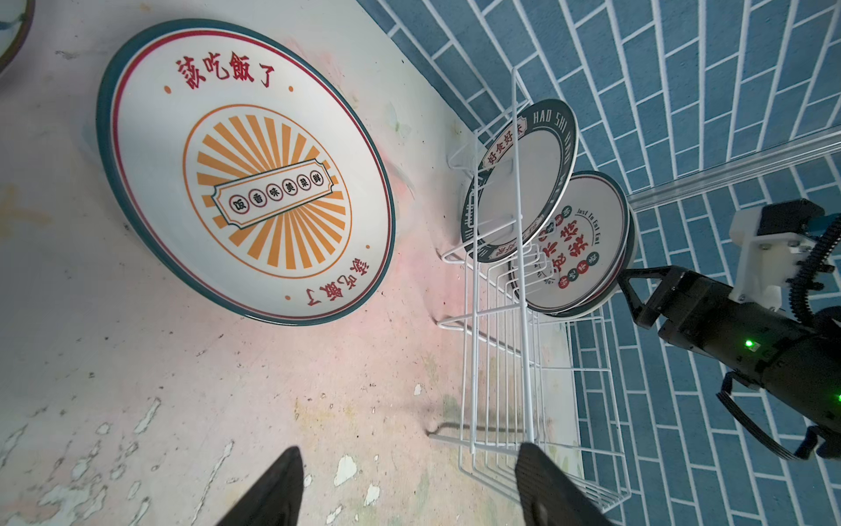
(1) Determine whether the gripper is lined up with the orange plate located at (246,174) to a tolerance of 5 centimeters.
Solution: no
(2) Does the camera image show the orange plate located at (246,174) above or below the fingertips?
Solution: above
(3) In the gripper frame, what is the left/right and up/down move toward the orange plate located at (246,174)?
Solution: left: 117 millimeters and up: 60 millimeters
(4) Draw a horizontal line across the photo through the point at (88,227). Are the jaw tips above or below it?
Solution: below
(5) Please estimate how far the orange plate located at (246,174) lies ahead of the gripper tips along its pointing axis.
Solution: 169 millimeters
